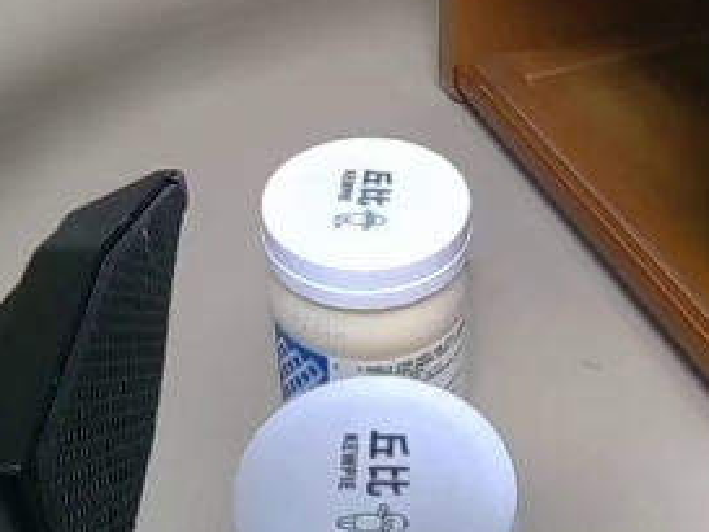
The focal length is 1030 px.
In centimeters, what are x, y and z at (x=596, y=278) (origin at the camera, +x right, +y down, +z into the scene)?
(8.5, 0.4, 36.1)

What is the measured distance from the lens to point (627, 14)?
1.436 ft

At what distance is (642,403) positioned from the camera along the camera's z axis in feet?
1.052

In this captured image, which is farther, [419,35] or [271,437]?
[419,35]

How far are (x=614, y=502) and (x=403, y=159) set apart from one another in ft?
0.379

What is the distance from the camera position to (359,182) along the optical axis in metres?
0.263

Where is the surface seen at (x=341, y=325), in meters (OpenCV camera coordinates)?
(-0.003, 0.014, 0.255)

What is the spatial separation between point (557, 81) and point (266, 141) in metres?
0.125

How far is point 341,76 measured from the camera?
0.463 metres

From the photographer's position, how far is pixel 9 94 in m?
0.456

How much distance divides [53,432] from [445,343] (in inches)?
7.80

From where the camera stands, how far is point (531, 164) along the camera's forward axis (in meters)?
0.388

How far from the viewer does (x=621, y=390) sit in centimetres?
32.4

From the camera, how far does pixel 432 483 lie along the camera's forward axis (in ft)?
0.646

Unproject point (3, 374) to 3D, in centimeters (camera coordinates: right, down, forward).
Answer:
(-2.6, 0.8, 7.8)

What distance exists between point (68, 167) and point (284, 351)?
185 millimetres

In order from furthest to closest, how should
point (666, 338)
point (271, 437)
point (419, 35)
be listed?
point (419, 35) → point (666, 338) → point (271, 437)

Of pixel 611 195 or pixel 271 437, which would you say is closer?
pixel 271 437

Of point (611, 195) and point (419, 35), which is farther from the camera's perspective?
point (419, 35)

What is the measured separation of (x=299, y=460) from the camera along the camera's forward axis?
0.660 feet

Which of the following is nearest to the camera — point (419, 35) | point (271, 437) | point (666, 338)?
point (271, 437)

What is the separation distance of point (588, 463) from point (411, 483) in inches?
4.90

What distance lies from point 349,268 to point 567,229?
0.160 meters
